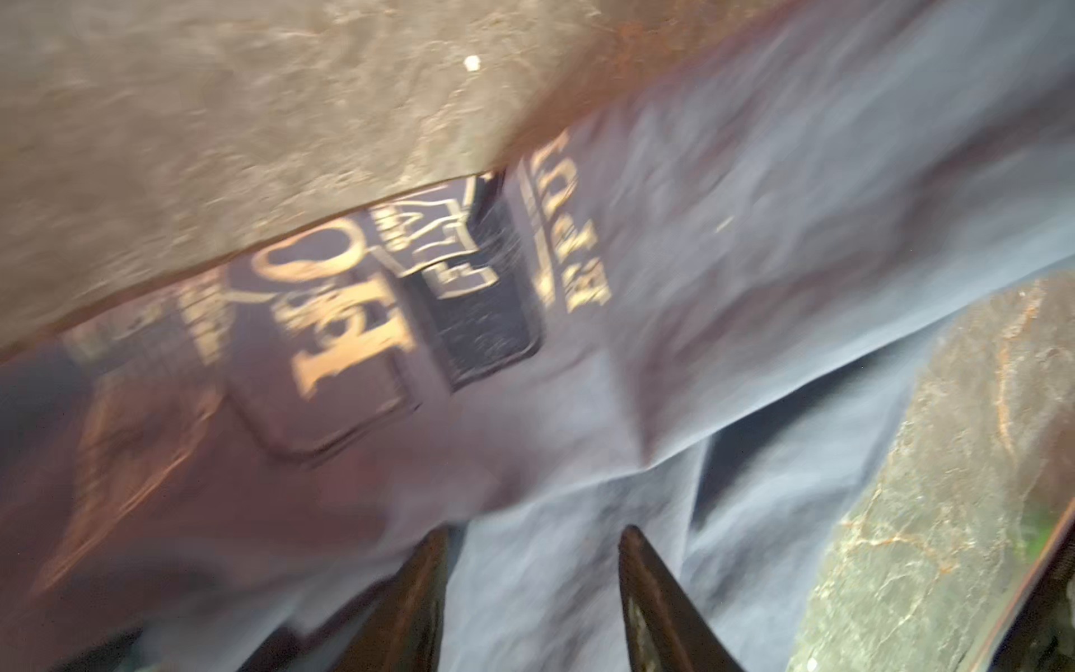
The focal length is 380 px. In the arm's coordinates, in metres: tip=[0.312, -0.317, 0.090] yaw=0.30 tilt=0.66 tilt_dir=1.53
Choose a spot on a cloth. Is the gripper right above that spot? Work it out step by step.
Cloth: at (640, 346)
Spot straight below the gripper: (485, 481)
Offset right in the image ≈ 0.041 m
Offset up in the image ≈ 0.050 m
Image right, in the arm's axes = (cos(yaw), sin(yaw)) = (cos(0.30), sin(0.30)) = (0.955, 0.296)
Image up, in the arm's axes = (-sin(yaw), cos(yaw)) = (-0.296, 0.955)
Move = offset right × image right + offset up × image up = 0.041 × (0.955, 0.296) + 0.050 × (-0.296, 0.955) = (0.024, 0.060) m
New position = tip + move = (0.312, -0.317) + (0.024, 0.060) = (0.336, -0.257) m
Distance to move = √(0.024² + 0.060²) = 0.065 m
Lined up (within 0.02 m)? 0.065 ≥ 0.02, so no
